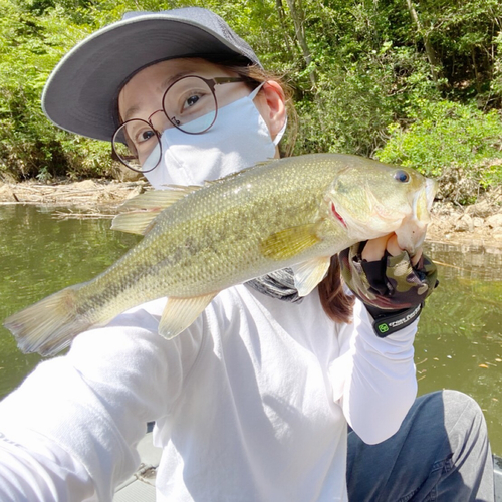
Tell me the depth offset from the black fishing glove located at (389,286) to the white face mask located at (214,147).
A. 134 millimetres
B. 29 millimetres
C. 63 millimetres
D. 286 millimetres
A
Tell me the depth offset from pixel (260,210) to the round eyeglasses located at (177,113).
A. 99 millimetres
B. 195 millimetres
A
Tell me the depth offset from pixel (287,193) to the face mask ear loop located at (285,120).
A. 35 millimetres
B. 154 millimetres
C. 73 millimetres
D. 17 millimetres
B
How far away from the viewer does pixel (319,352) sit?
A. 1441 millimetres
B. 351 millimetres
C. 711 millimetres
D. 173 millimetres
C
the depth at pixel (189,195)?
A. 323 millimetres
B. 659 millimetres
B
